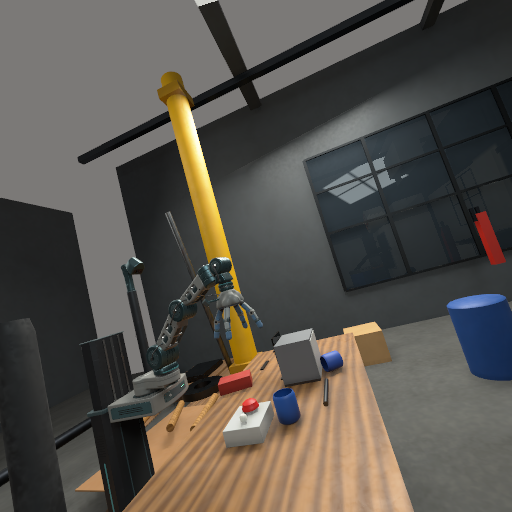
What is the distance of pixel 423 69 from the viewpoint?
466.4 centimetres

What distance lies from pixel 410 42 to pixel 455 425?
5.931 meters

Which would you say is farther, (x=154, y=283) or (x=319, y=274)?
(x=154, y=283)

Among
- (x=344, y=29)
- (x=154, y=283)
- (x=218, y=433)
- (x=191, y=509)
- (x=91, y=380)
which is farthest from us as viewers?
(x=154, y=283)

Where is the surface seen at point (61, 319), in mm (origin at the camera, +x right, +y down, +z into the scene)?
(-4957, 1618, 6764)

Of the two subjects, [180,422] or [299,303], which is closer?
[180,422]

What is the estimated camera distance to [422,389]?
2408mm

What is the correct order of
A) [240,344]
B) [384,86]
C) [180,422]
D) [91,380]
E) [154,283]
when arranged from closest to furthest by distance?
[91,380] < [180,422] < [240,344] < [384,86] < [154,283]

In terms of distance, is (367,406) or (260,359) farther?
(260,359)

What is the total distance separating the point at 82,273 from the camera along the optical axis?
7730mm

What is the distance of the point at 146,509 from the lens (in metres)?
0.735

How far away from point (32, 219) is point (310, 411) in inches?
333.68

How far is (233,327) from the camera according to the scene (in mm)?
3619

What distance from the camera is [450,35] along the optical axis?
15.002 ft

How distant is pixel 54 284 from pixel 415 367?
8018mm

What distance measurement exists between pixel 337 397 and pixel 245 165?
5.087m

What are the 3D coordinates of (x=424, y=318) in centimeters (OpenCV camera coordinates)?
(285.2, 105.8, 449.3)

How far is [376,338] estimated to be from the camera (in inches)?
128.48

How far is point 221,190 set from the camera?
5.611m

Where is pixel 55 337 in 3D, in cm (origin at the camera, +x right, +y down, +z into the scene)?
(-490.8, 199.5, 649.7)

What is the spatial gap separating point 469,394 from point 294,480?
7.362 feet

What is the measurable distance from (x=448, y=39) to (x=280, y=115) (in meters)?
3.066

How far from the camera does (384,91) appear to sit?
482.2 cm
